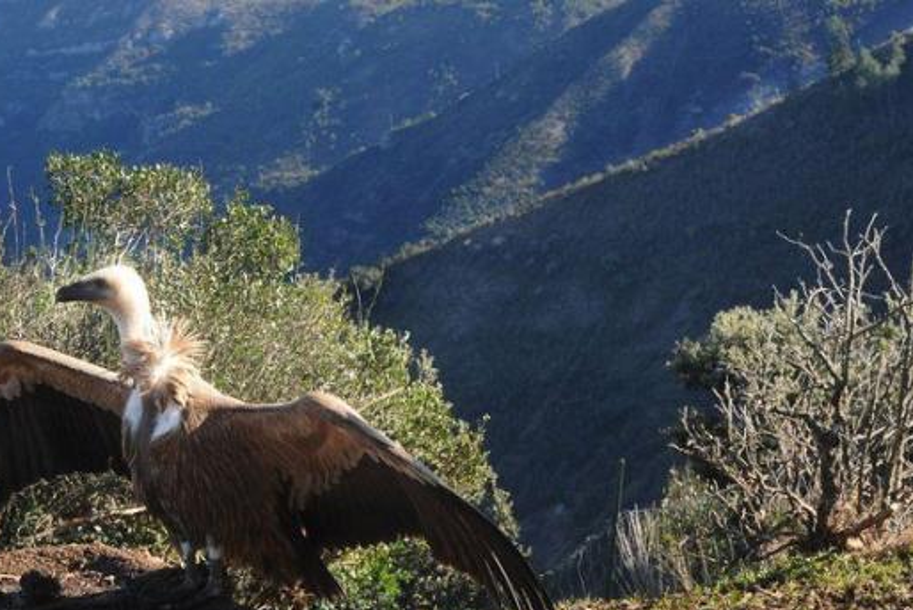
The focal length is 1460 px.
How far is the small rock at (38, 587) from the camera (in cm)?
721.1
